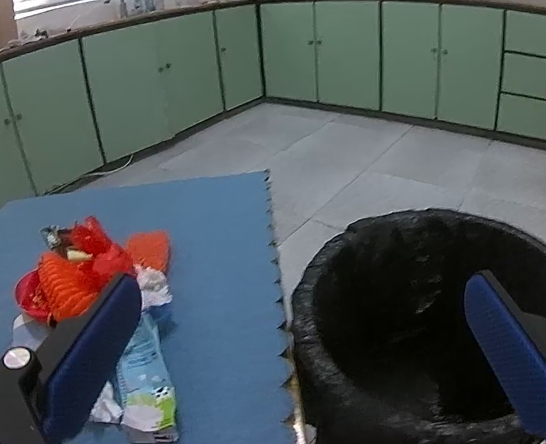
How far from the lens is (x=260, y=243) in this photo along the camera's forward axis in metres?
0.508

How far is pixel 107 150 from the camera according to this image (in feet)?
6.115

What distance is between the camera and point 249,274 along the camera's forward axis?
1.506 ft

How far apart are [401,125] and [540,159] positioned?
0.826m

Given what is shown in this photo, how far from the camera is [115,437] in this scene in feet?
0.936

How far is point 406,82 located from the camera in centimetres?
199.7

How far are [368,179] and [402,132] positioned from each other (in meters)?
0.564

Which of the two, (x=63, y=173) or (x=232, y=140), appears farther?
(x=232, y=140)

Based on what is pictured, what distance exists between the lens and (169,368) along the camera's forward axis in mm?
354

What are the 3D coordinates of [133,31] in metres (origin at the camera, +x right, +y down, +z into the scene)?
(-0.726, -0.929, 1.730)

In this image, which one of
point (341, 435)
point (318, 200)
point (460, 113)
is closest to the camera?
point (341, 435)

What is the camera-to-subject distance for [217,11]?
210.4 centimetres

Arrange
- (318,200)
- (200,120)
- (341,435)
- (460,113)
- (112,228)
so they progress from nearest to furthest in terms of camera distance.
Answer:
(341,435)
(112,228)
(318,200)
(460,113)
(200,120)

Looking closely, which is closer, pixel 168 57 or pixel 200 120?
pixel 168 57

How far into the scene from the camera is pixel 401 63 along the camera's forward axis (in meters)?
1.957

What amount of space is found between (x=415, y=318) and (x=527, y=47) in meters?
1.703

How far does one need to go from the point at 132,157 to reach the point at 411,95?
160.0 centimetres

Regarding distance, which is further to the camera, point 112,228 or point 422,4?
point 422,4

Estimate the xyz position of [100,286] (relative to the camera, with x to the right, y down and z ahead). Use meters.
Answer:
(-0.161, 0.063, 0.342)

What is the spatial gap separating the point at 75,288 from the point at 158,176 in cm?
160.2

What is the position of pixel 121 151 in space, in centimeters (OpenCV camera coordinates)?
(-79.7, -34.8, 193.5)

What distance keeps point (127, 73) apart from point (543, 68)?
208.9cm

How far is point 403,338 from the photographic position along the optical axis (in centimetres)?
51.9
